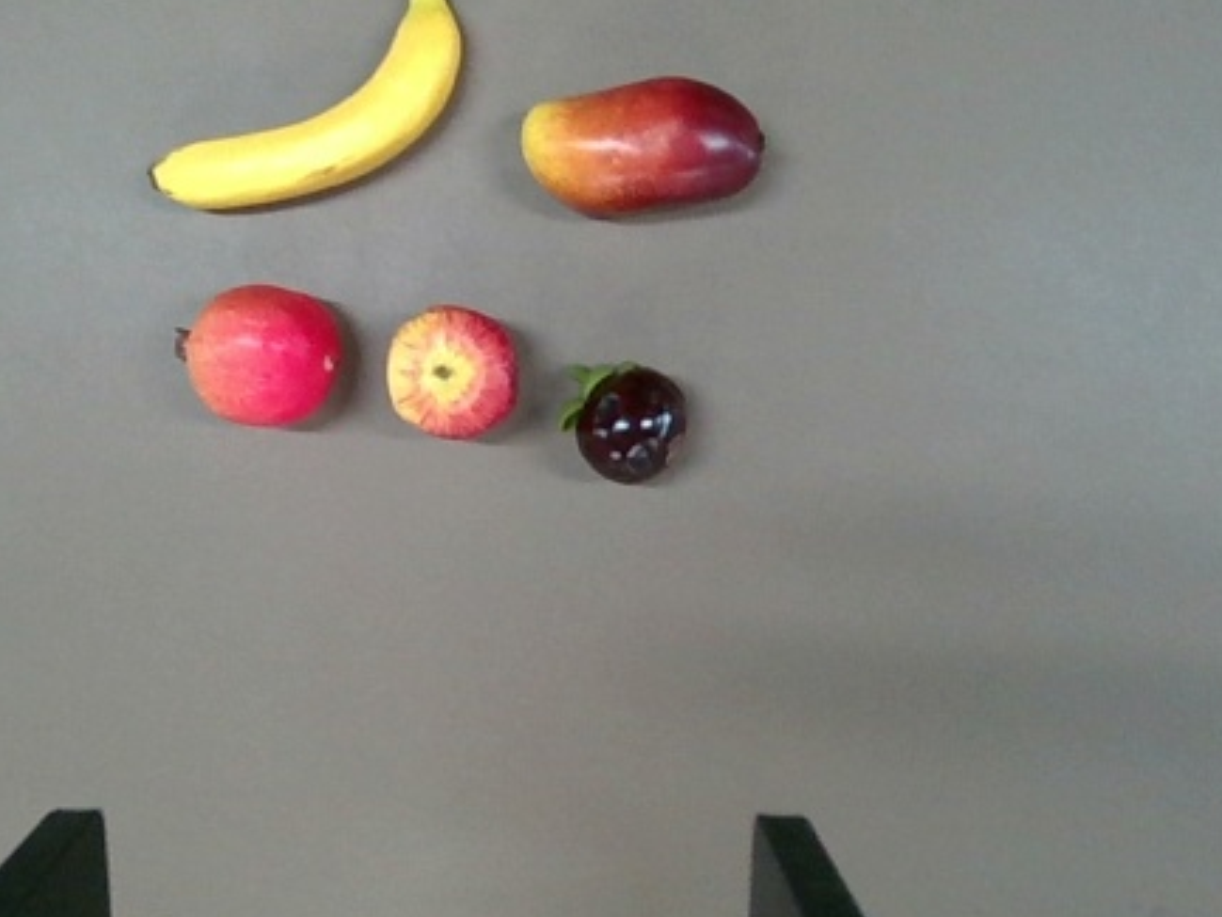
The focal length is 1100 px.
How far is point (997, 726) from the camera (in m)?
0.61
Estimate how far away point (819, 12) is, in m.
0.58
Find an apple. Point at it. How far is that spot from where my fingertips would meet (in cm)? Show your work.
Where the fingertips would meet: at (428, 871), depth ≈ 16.4 cm
Apple: at (455, 371), depth ≈ 55.1 cm
Forward = object depth - fingertip depth = 55.1 - 16.4 = 38.7 cm
Right of the fingertips ≈ -1.1 cm
Down from the fingertips ≈ -10.6 cm
Total distance = sqrt(forward^2 + right^2 + down^2) = sqrt(38.7^2 + (-1.1)^2 + (-10.6)^2) = 40.1 cm
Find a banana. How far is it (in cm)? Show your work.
Position in the image: (328, 122)
Opposite edges: (214, 210), (456, 16)
Span in pixels = sqrt((456 - 214)^2 + (210 - 16)^2) = 310 px
Physical span ≈ 16.6 cm
Depth = focal length * physical span / span in pixels = 1100 * 16.6 / 310 = 58.9 cm
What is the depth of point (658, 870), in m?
0.63
